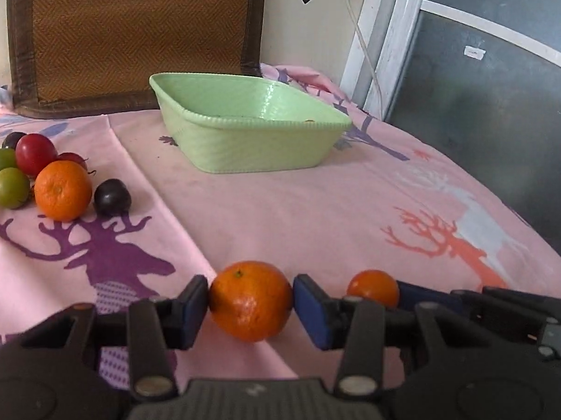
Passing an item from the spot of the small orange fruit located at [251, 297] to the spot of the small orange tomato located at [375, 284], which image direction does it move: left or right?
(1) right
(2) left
1
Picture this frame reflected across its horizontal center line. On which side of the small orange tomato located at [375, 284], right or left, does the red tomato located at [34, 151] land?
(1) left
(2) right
1
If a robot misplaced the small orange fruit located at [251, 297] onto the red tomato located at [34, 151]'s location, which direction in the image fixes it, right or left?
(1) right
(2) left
1
